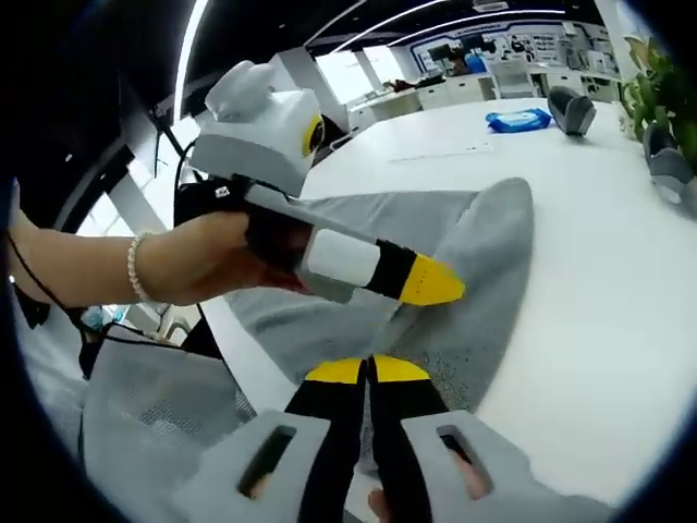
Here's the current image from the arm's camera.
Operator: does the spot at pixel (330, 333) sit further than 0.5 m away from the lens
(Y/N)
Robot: N
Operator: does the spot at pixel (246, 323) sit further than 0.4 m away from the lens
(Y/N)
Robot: N
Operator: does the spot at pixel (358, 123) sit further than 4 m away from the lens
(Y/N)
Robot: N
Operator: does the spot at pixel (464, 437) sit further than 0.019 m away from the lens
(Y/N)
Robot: Y
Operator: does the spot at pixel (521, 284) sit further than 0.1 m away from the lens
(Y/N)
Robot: Y
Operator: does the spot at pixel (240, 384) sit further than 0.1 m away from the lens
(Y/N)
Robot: Y
